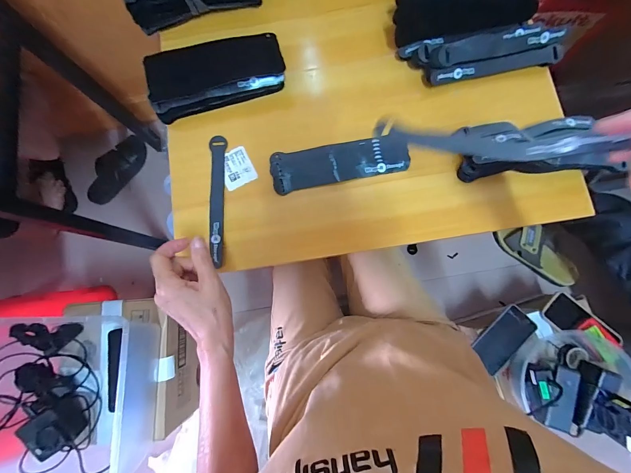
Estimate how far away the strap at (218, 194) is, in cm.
43.2
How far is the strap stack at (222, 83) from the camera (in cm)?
45.1
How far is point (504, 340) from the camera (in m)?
0.680
